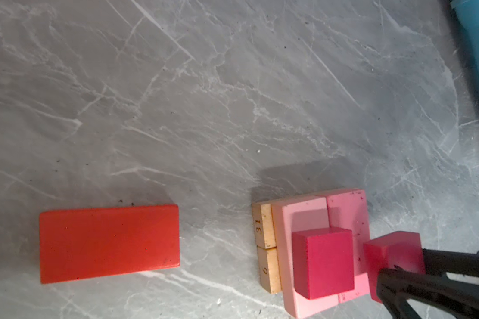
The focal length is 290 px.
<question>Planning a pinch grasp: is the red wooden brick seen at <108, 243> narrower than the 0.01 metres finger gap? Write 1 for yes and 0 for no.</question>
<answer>0</answer>
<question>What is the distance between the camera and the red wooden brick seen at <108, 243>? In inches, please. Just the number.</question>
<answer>5.4</answer>
